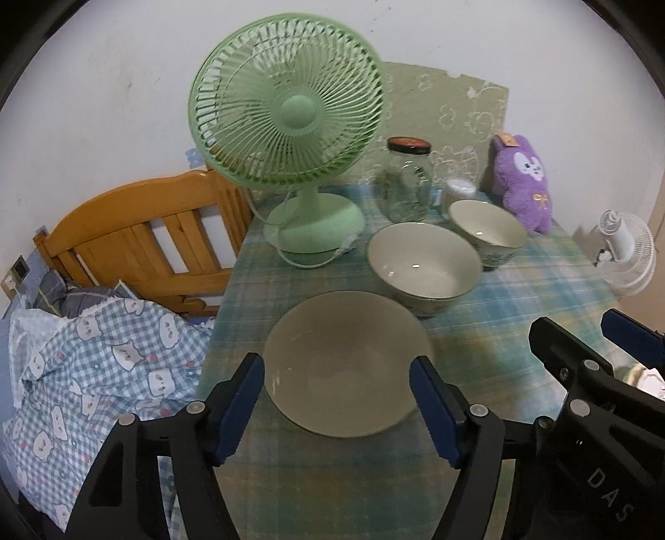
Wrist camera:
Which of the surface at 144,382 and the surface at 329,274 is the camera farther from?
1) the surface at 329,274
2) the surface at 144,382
2

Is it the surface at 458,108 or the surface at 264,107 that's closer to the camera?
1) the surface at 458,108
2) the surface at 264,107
2

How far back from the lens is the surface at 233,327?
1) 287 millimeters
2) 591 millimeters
1

